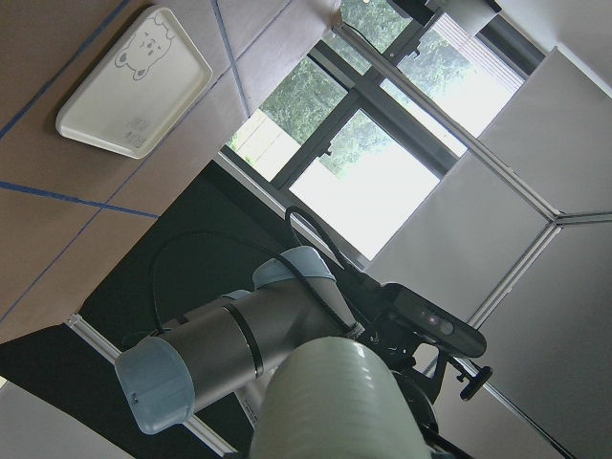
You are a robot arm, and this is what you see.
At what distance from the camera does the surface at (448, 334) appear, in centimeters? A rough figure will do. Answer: 38 cm.
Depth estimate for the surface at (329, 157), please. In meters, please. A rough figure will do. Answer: 2.82 m.
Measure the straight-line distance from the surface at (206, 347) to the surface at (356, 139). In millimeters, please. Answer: 2537 mm.
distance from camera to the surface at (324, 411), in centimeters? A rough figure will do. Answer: 12 cm.
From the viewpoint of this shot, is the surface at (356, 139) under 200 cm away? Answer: No.
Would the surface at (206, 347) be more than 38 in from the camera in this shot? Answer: No.
